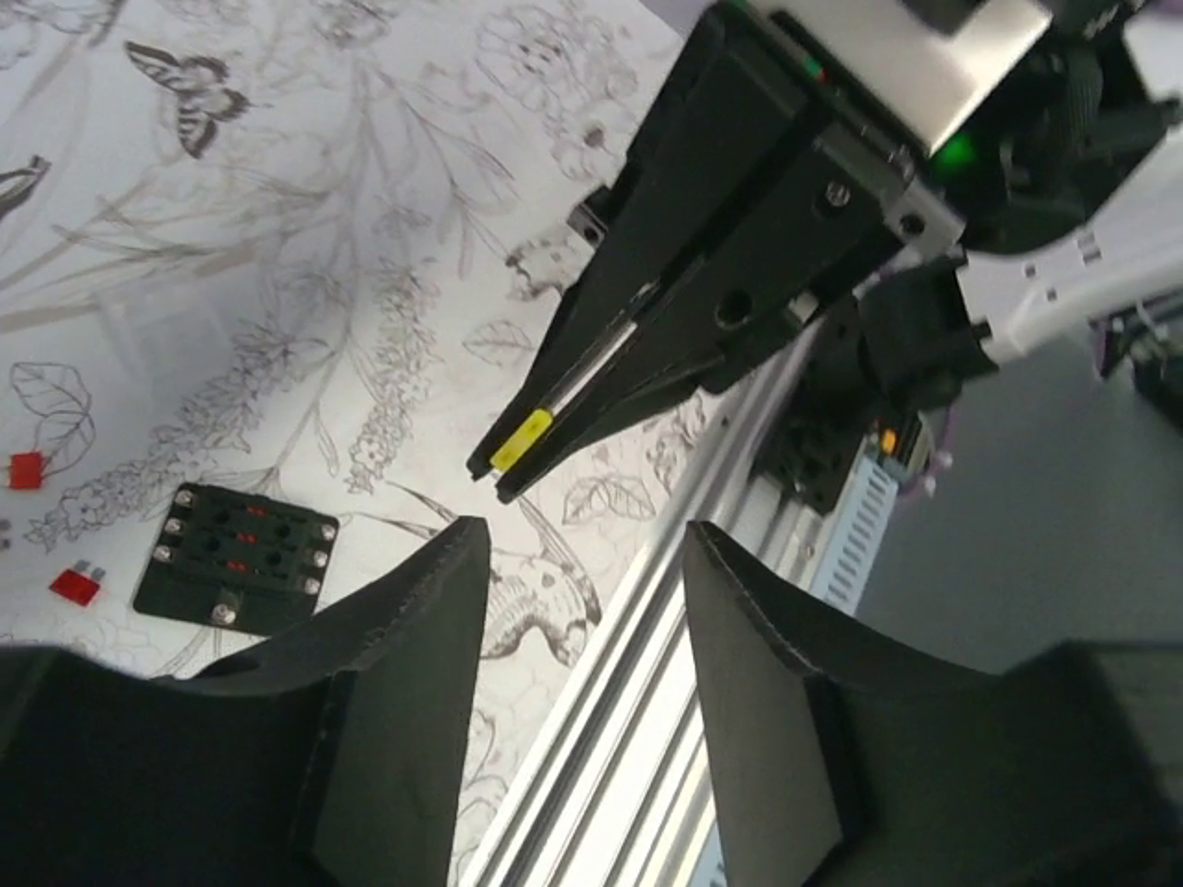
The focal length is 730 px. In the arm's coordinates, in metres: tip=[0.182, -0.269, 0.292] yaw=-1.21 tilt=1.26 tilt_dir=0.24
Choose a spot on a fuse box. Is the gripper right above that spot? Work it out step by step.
Fuse box: pixel (235, 551)
Spot straight below the gripper: (402, 649)
Gap right in the picture ~ -0.090 m
Gap up in the picture ~ 0.045 m
Picture right, in the arm's axes = (cos(yaw), sin(yaw)) = (cos(-1.21), sin(-1.21)) = (0.353, -0.936)
Picture up, in the arm's axes = (-sin(yaw), cos(yaw)) = (0.936, 0.353)
Move = gap right * picture right + gap up * picture up = -0.090 * (0.353, -0.936) + 0.045 * (0.936, 0.353) = (0.010, 0.100) m
Target = tip + move = (0.182, -0.269) + (0.010, 0.100) = (0.192, -0.169) m
Length of the move = sqrt(0.010**2 + 0.100**2) = 0.100 m
Lined up (within 0.02 m)? 0.100 >= 0.02, so no
